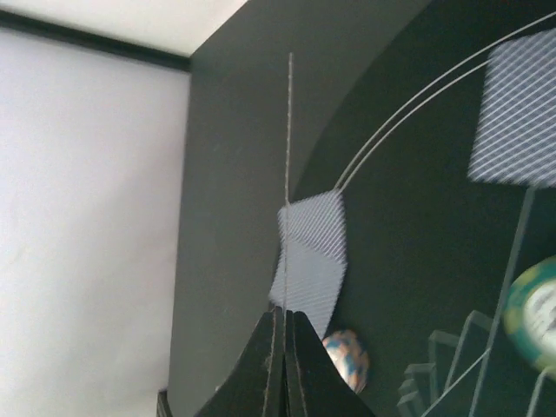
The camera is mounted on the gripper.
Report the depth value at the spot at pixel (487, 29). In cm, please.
16.0 centimetres

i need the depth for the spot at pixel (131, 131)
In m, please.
0.675 metres

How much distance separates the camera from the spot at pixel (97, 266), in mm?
685 millimetres

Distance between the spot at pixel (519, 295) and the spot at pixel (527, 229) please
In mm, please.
31 millimetres

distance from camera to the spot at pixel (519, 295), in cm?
12.8 centimetres

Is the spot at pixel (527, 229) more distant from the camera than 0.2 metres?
Nope

